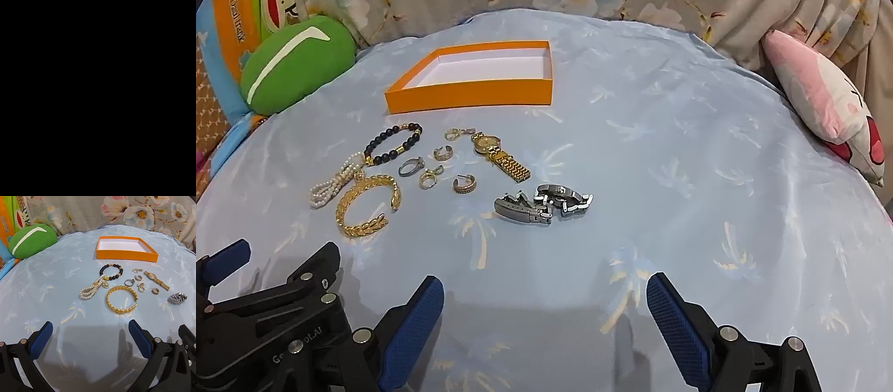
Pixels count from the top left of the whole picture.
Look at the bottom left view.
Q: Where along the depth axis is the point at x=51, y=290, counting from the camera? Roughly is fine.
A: The point at x=51, y=290 sits 19 centimeters from the camera.
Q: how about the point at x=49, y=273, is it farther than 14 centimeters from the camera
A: yes
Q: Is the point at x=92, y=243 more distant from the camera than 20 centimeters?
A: yes
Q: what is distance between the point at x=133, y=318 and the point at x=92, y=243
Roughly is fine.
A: The segment joining the point at x=133, y=318 and the point at x=92, y=243 has a length of 38 centimeters.
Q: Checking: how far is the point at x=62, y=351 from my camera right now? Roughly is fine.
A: From the viewpoint of this photo, the point at x=62, y=351 is 11 centimeters away.
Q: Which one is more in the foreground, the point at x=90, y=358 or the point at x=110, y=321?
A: Measured from the camera, the closer of the point at x=90, y=358 and the point at x=110, y=321 is the point at x=90, y=358.
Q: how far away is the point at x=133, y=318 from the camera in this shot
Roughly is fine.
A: The distance between the lens and the point at x=133, y=318 is 14 centimeters.
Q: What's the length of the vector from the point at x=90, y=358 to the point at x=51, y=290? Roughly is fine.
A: A straight line from the point at x=90, y=358 to the point at x=51, y=290 would be 16 centimeters long.
